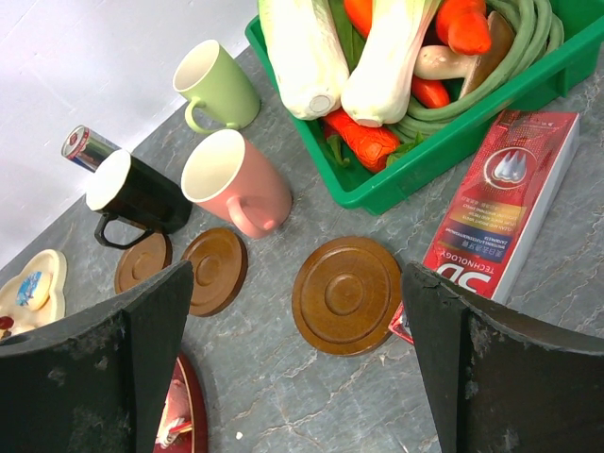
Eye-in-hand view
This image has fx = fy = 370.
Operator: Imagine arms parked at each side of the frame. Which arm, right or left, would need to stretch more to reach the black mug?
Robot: Right
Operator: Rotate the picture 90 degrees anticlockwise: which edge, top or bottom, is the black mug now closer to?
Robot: Bottom
